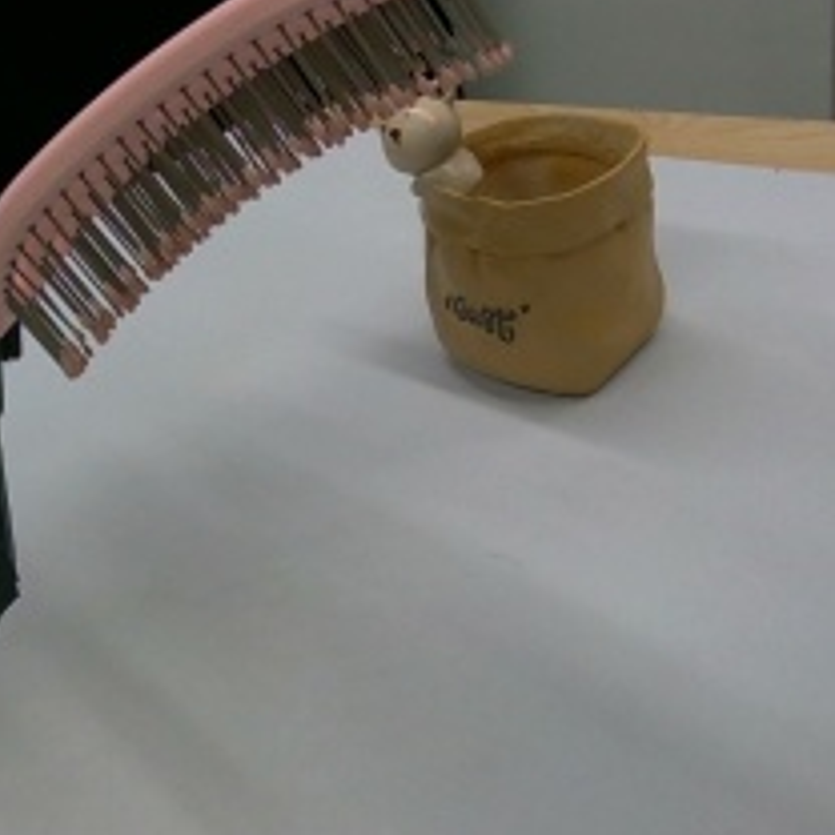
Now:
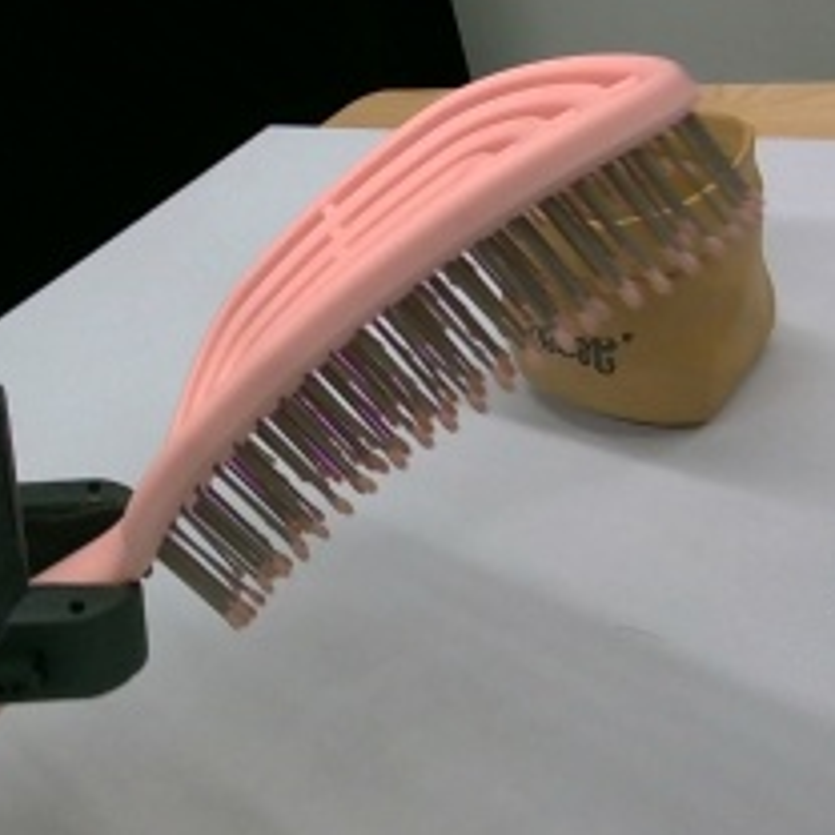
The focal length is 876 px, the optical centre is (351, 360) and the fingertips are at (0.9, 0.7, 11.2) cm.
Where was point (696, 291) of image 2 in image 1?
[586, 272]
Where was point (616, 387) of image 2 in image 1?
[515, 355]
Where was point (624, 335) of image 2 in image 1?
[522, 306]
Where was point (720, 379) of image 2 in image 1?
[607, 356]
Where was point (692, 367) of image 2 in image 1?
[581, 342]
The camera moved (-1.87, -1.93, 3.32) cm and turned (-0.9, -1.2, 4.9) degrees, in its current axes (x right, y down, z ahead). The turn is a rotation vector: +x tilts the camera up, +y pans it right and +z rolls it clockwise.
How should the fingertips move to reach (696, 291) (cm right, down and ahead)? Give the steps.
In image 1: (586, 272)
Lens distortion: small
Corrected for the turn = (586, 272) rotated by (0.9, 1.2, -4.9) degrees = (597, 237)
Shift in x = 597 - 696 = -99 px
Pixels from centre = 597 - 351 = 246 px
Depth = (focal length * move right - pixels from centre * move ahead) / shift = (876 * (-1.87) - 246 * 3.32) / (-99) = (-1638.12 - 816.72) / (-99) = -2454.84 / (-99) = 24.8 cm
Right of the camera = (x - centre x) * depth / focal length = (696 - 351) * 24.8 / 876 = 9.8 cm
Down from the camera = (y - centre y) * depth / focal length = (291 - 360) * 24.8 / 876 = -2.0 cm
Offset = (right, down, depth) - fingertips = (9.8, -2.0, 24.8) - (0.9, 0.7, 11.2) = (8.9, -2.7, 13.6) cm
Between the fingers? no
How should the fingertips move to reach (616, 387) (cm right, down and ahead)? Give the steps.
In image 1: (515, 355)
Lens distortion: small
Corrected for the turn = (515, 355) rotated by (0.9, 1.2, -4.9) degrees = (532, 326)
Shift in x = 532 - 616 = -84 px
Pixels from centre = 532 - 351 = 181 px
Depth = (focal length * move right - pixels from centre * move ahead) / shift = (876 * (-1.87) - 181 * 3.32) / (-84) = (-1638.12 - 600.92) / (-84) = -2239.04 / (-84) = 26.7 cm
Right of the camera = (x - centre x) * depth / focal length = (616 - 351) * 26.7 / 876 = 8.1 cm
Down from the camera = (y - centre y) * depth / focal length = (387 - 360) * 26.7 / 876 = 0.8 cm
Offset = (right, down, depth) - fingertips = (8.1, 0.8, 26.7) - (0.9, 0.7, 11.2) = (7.2, 0.1, 15.5) cm
Between the fingers? no
